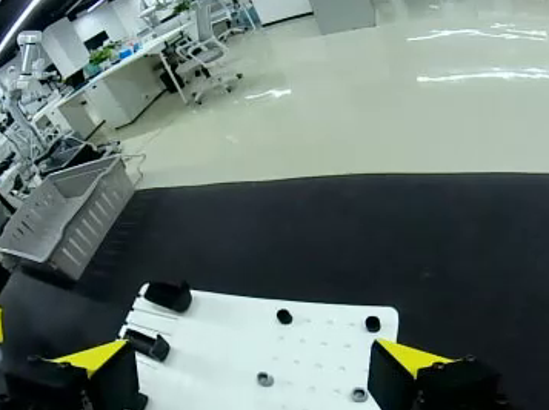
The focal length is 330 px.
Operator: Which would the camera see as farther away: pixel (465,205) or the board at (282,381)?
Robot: Pixel (465,205).
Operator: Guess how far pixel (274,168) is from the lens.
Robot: ~183 cm.
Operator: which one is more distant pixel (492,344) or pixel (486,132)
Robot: Pixel (486,132).
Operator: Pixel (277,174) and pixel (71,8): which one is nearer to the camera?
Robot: Pixel (277,174).
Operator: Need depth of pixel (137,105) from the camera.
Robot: ~366 cm.
